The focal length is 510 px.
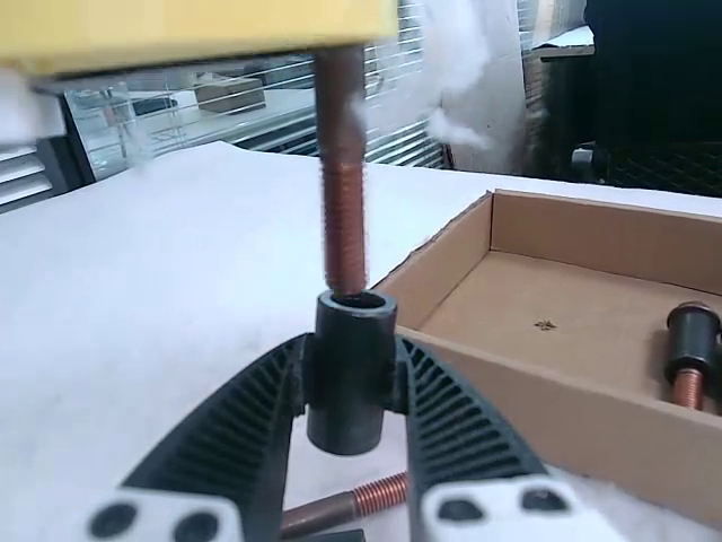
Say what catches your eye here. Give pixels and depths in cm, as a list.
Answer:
- black sleeve (352, 385): 11.4 cm
- loose copper bolt (351, 501): 17.9 cm

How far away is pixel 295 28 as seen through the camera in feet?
0.241

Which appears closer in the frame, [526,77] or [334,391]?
[334,391]

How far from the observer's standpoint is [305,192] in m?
0.508

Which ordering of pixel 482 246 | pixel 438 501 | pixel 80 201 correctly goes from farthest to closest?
pixel 80 201, pixel 482 246, pixel 438 501

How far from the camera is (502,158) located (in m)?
1.080

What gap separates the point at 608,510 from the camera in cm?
17.2

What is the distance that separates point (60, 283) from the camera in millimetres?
387

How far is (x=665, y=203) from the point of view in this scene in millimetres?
372

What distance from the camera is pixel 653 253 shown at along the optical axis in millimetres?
276

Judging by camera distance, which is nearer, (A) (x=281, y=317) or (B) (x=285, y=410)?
(B) (x=285, y=410)

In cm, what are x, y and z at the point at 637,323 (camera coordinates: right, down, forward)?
(13.0, 2.6, 25.2)

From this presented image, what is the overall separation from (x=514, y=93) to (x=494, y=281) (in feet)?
3.002

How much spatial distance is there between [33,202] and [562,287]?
0.622 m

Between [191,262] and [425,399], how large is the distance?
0.327m

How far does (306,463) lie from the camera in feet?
0.677

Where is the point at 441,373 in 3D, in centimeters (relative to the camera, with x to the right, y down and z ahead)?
(1.5, 2.2, 11.2)

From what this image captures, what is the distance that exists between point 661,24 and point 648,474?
60.3cm
